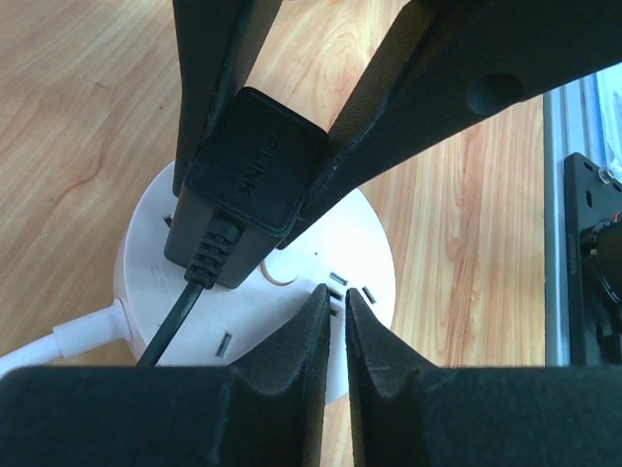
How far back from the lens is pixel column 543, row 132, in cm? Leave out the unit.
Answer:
33.4
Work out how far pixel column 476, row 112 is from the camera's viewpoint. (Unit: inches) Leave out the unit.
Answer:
2.8
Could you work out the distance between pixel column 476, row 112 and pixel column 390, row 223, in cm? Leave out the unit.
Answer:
15.5
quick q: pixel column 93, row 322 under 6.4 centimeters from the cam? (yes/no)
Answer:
No
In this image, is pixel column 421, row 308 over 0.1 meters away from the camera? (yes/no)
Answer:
Yes
